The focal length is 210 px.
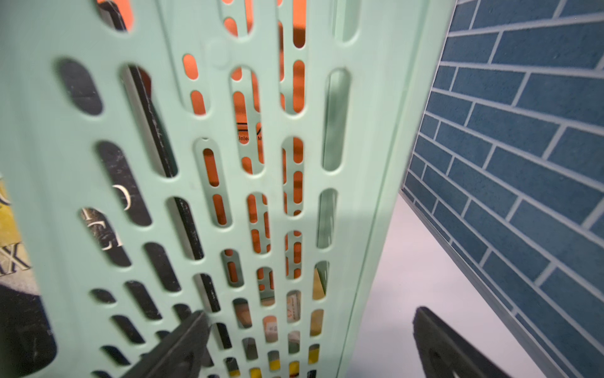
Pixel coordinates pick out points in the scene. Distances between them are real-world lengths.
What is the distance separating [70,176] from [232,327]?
79 mm

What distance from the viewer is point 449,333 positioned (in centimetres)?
7.5

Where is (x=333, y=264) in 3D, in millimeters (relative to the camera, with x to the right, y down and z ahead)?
(12, 27, 88)

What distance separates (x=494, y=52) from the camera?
0.994 feet

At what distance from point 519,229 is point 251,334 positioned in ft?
1.152

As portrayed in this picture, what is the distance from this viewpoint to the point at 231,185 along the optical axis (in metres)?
0.067

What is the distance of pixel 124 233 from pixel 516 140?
0.400m

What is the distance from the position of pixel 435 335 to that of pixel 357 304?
0.035 m

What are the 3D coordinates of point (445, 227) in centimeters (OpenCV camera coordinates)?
(26.8, 5.5, 40.5)

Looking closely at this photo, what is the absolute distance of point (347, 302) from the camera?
10.3cm

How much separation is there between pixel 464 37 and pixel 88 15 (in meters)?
0.491

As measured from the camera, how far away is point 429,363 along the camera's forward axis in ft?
0.269

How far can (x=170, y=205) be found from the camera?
7.1 cm

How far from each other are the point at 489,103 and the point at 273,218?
0.392 metres

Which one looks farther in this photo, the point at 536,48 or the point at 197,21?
the point at 536,48

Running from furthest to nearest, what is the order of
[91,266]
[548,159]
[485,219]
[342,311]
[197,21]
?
[485,219], [548,159], [342,311], [91,266], [197,21]

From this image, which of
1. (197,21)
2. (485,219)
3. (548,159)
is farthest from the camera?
(485,219)

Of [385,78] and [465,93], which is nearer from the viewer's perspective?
[385,78]

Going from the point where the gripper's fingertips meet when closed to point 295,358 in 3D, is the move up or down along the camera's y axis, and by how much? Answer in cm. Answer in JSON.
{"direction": "down", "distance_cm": 3.5}

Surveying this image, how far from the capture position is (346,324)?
0.369ft

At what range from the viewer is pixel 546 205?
0.804ft

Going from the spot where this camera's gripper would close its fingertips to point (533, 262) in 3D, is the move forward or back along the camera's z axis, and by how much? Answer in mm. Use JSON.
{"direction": "forward", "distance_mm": 165}

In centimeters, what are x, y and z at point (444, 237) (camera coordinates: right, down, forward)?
(26.8, 7.3, 40.6)

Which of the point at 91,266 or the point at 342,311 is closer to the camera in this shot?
the point at 91,266

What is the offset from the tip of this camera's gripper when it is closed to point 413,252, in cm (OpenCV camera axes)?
(15.9, 2.7, 21.9)

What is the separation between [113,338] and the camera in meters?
0.091

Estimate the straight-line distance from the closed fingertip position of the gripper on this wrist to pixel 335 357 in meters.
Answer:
0.056
